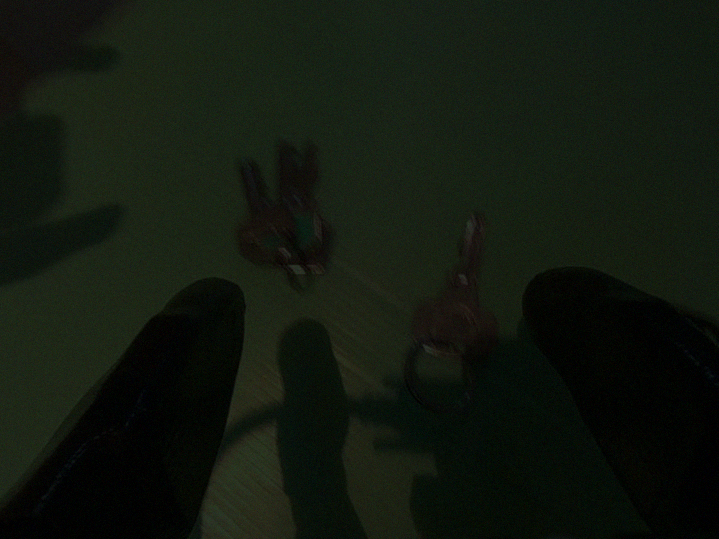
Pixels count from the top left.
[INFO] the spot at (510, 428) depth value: 5 in
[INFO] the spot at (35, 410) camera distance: 5 in
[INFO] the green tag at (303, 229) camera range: 6 in
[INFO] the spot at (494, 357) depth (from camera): 5 in
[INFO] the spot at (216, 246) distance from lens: 6 in
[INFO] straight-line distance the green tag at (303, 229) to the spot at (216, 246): 1 in
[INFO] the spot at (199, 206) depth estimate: 6 in
